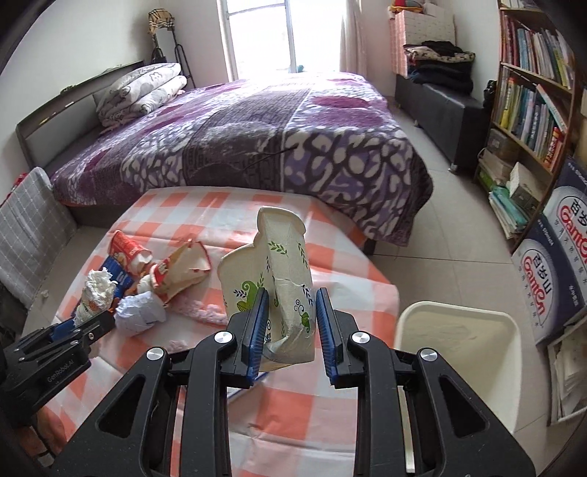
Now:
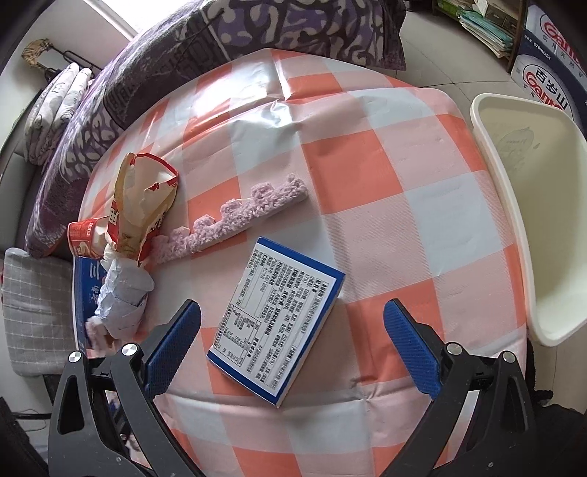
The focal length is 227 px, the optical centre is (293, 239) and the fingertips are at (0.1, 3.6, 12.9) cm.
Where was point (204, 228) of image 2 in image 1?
[213, 312]
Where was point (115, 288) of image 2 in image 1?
[141, 307]
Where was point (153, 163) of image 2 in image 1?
[199, 249]
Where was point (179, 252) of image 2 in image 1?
[192, 315]
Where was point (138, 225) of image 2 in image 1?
[173, 281]
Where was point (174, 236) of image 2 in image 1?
[193, 304]
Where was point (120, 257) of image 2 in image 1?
[154, 292]
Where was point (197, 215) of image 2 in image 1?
[212, 301]
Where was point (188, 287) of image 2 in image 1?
[187, 335]
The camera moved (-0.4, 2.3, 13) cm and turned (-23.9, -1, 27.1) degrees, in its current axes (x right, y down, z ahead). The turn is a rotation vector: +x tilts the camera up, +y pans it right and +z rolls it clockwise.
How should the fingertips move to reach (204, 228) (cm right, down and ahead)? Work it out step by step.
Match in image 1: (213, 312)
Lens distortion: small
With the camera's turn undone = (213, 312) rotated by (23.9, 1, -27.1) degrees = (240, 243)
Parallax in x = 240 − 204 = 36 px
Pixels from centre = 240 − 293 = -53 px
Depth = (focal length × move right − pixels from centre × move ahead) / parallax = (227 × (-0.4) − (-53) × 13) / 36 = (-90.8 − (-689)) / 36 = 598.2 / 36 = 16.6 cm
Right of the camera ≈ -6.9 cm
Down from the camera ≈ -0.9 cm
Offset = (right, down, depth) − fingertips = (-6.9, -0.9, 16.6) − (0.1, 3.6, 12.9) = (-7.0, -4.5, 3.7) cm
Would the fingertips close on that exact spot? no
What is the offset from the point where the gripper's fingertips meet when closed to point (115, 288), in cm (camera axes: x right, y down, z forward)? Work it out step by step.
Match in image 1: (141, 307)
Lens distortion: too large to triangulate
Estimated depth ≈ 14.8 cm
Right of the camera ≈ -15.4 cm
Down from the camera ≈ 4.2 cm
Offset = (right, down, depth) − fingertips = (-15.4, 4.2, 14.8) − (0.1, 3.6, 12.9) = (-15.5, 0.6, 1.9) cm
Would the fingertips close on that exact spot? no
